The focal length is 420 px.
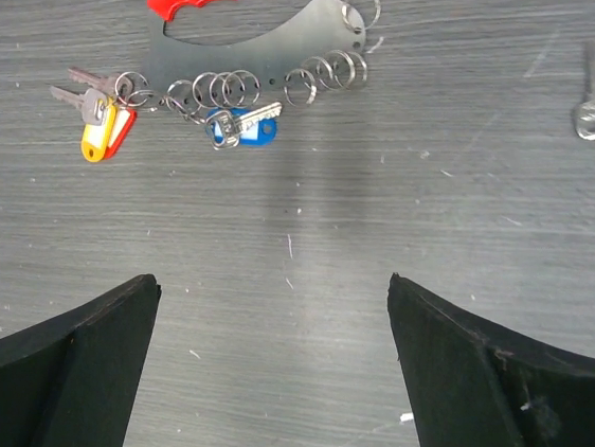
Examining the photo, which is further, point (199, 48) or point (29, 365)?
point (199, 48)

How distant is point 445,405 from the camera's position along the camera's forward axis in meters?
0.097

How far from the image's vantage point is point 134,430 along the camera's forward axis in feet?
1.081

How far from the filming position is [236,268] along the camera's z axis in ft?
0.960

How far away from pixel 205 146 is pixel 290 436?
0.221m

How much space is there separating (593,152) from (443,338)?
211 millimetres

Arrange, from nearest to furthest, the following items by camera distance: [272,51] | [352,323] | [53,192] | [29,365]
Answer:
1. [29,365]
2. [272,51]
3. [352,323]
4. [53,192]

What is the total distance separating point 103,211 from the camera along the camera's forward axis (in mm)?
303

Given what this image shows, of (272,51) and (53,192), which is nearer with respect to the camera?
(272,51)

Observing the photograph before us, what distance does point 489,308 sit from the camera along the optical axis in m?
0.269

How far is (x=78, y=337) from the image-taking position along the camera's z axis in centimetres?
8.7

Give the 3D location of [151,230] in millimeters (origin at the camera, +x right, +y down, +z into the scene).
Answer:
(-106, 5, 298)

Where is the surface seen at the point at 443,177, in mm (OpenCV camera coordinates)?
(89, -28, 261)

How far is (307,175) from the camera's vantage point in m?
0.274

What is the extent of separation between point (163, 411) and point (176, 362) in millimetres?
46

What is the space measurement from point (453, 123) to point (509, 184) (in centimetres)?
5.0

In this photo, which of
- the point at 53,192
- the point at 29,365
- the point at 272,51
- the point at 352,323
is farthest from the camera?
the point at 53,192

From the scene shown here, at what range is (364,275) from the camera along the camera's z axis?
27.8cm

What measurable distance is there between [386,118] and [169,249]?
174 mm

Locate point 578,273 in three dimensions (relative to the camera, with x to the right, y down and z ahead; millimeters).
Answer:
(170, 31, 257)

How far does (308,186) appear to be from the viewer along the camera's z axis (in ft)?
0.902

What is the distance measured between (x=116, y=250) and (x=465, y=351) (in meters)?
0.278

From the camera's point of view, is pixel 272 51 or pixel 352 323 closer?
pixel 272 51
